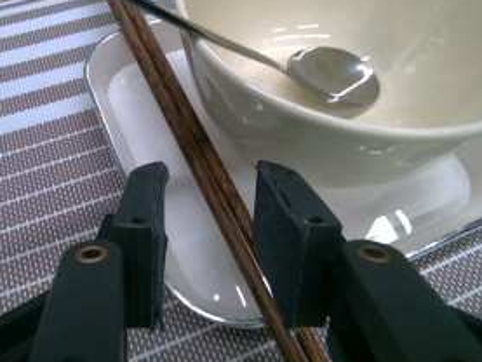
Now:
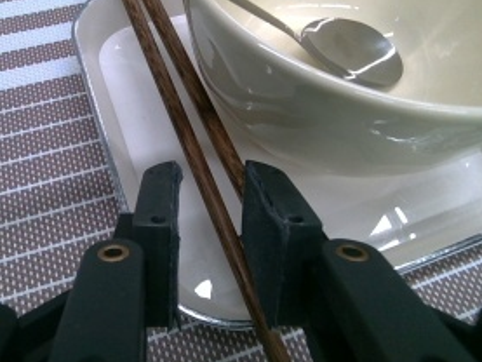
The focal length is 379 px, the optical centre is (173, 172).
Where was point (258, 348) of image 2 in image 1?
[269, 345]
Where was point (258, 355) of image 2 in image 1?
[270, 351]
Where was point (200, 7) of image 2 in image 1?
[199, 55]
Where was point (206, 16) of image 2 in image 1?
[203, 61]
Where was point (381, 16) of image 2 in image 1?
[357, 43]
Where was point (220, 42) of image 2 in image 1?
[215, 80]
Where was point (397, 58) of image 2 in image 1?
[374, 78]
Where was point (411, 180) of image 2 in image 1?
[395, 186]
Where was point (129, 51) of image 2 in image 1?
[136, 86]
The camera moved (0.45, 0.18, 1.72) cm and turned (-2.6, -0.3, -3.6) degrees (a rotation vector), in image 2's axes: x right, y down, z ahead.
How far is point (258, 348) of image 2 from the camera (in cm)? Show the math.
Same point in image 1: (269, 345)
Lens distortion: small
Corrected for the turn = (269, 345) rotated by (2.6, 0.3, 3.6) degrees = (259, 330)
Disparity in y = 330 - 348 = -18 px
Pixels from centre = 330 - 172 = 158 px
Depth = (focal length * move down - pixels from centre * move ahead) / disparity = (379 * 0.18 - 158 * 1.72) / (-18) = (68.22 - 271.76) / (-18) = -203.54 / (-18) = 11.3 cm
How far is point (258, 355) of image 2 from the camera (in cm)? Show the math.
Same point in image 1: (270, 351)
Lens distortion: small
Corrected for the turn = (270, 351) rotated by (2.6, 0.3, 3.6) degrees = (259, 336)
Disparity in y = 336 - 355 = -19 px
Pixels from centre = 336 - 172 = 164 px
Depth = (focal length * move down - pixels from centre * move ahead) / disparity = (379 * 0.18 - 164 * 1.72) / (-19) = (68.22 - 282.08) / (-19) = -213.86 / (-19) = 11.3 cm
